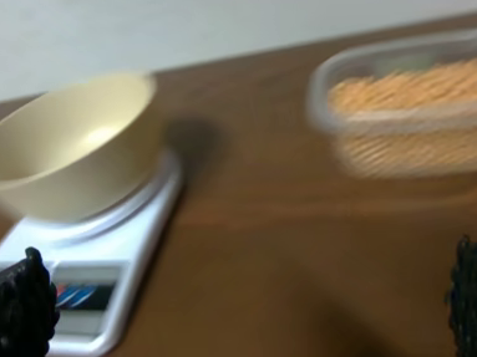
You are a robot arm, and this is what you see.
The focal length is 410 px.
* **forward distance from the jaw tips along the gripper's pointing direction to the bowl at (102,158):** 18.5 cm
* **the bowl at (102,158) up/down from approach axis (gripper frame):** 5.6 cm down
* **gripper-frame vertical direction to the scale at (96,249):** Down
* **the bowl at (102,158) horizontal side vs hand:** Left
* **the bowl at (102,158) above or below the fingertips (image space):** Above
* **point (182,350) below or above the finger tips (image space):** Below
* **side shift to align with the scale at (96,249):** 12.0 cm left
